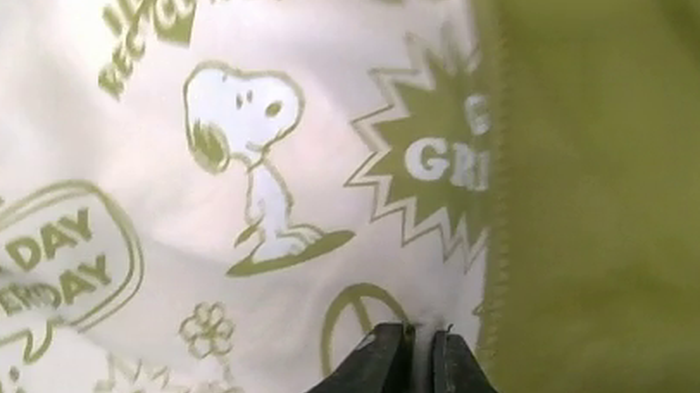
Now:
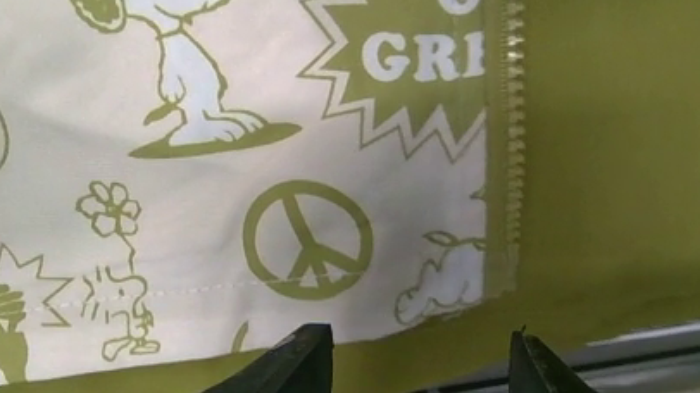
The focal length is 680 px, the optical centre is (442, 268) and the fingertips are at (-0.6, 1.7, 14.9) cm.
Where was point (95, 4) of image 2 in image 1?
[207, 151]
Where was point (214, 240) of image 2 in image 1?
[293, 349]
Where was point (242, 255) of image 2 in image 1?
[318, 361]
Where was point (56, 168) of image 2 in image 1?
[173, 291]
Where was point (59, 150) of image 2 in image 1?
[176, 275]
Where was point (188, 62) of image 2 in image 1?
[266, 187]
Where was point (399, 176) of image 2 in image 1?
[432, 271]
